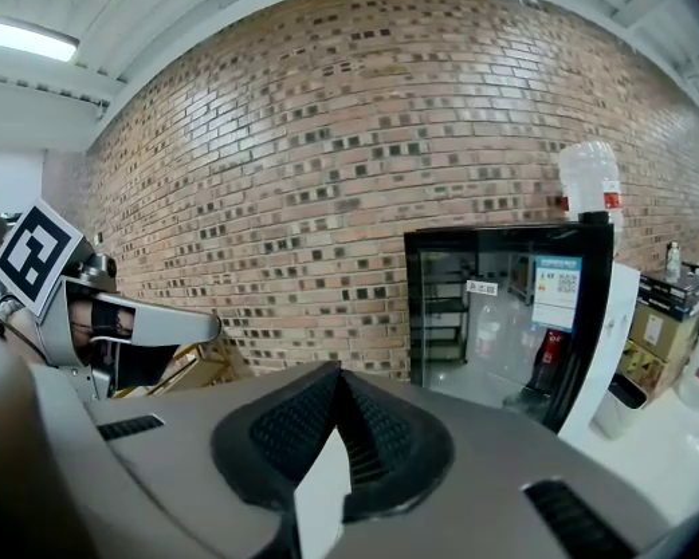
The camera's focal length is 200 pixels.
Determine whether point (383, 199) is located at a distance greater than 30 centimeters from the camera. yes
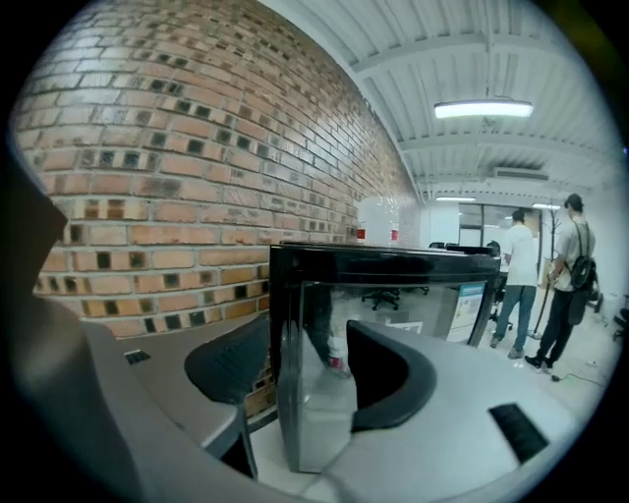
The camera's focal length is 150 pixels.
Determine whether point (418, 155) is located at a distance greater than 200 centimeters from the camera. yes
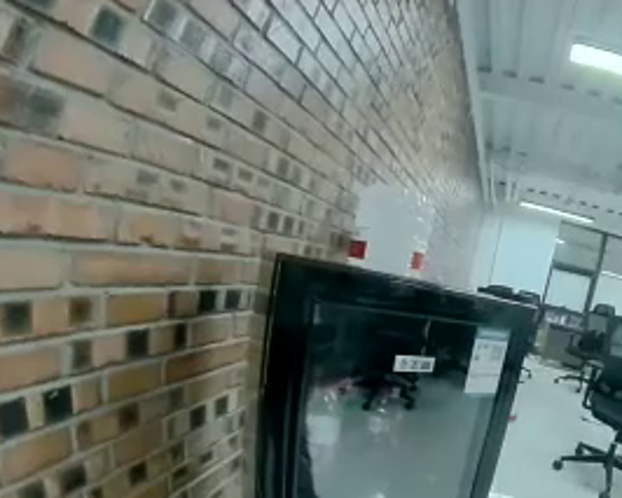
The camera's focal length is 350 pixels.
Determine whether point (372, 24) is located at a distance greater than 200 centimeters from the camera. no
